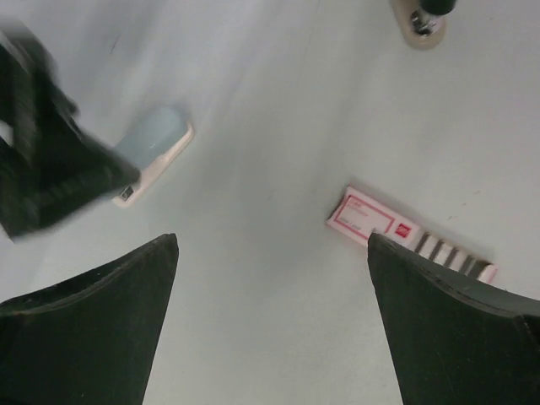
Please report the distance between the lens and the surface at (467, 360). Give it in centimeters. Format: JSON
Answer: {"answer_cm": 7.3}
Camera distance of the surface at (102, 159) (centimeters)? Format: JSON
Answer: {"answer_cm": 20.5}
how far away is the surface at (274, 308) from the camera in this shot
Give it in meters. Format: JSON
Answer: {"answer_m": 0.287}
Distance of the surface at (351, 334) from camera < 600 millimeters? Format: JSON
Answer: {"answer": true}
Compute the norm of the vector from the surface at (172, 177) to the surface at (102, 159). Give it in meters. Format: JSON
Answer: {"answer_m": 0.117}
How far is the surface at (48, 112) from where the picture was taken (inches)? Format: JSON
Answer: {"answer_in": 6.8}
